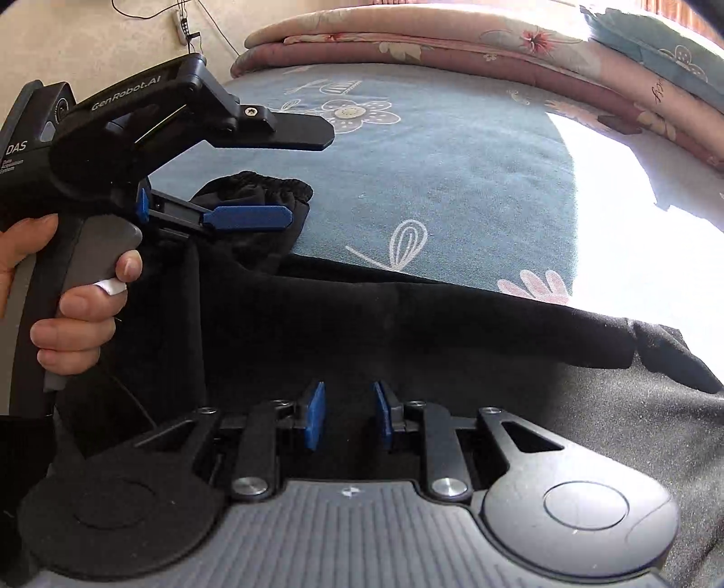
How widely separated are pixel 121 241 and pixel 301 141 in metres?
0.103

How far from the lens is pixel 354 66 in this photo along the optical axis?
0.756 m

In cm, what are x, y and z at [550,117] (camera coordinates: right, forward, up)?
(35.1, 44.8, 34.1)

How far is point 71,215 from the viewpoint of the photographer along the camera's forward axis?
0.392 ft

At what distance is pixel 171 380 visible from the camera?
0.599 feet

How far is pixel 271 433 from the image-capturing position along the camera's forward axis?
0.078 m

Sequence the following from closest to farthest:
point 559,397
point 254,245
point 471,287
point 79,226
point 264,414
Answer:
point 264,414, point 79,226, point 559,397, point 471,287, point 254,245

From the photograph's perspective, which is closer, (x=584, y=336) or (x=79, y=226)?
(x=79, y=226)

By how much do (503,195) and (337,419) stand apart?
260 millimetres

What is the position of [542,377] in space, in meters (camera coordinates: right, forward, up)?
(0.110, 0.171, -0.039)

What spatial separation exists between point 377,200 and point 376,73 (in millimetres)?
600

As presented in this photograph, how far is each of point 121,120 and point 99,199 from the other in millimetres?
46

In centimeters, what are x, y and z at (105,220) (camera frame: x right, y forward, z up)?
(-12.5, 13.4, 4.6)

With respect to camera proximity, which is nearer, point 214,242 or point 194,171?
point 214,242

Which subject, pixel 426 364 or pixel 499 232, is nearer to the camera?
pixel 426 364

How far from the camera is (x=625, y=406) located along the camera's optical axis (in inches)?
5.87

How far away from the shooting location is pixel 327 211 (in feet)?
0.954

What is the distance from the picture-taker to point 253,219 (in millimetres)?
207

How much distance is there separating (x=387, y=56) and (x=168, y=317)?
37.05 inches

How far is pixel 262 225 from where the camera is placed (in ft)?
0.685

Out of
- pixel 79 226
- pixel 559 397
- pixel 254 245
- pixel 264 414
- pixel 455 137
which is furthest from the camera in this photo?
pixel 455 137

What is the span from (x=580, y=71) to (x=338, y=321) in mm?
851

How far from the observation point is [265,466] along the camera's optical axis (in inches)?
2.51
